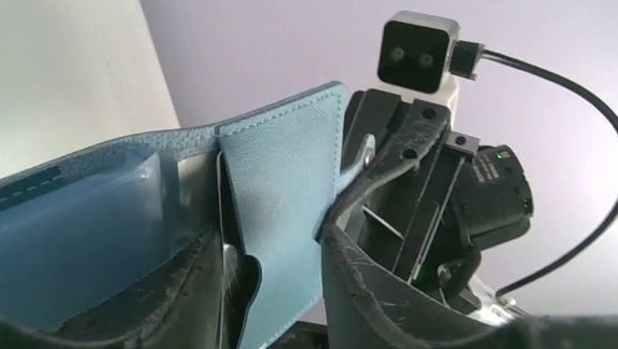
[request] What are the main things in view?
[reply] Blue stitched item, dark gripper fingers, black mechanical device, cable
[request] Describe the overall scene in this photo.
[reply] A light blue, leather-like item with stitched edges is held open close to the camera, with dark gripper fingers at the bottom of the view. Behind it on the right is a black mechanical device with a small camera-like box and a cable. The background is a plain, pale wall-like surface with a lighter area at the upper left.
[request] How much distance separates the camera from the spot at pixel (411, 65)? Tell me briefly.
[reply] From the viewpoint of this photo, the spot at pixel (411, 65) is 11.5 inches away.
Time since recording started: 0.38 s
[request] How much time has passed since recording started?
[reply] 0.38 s
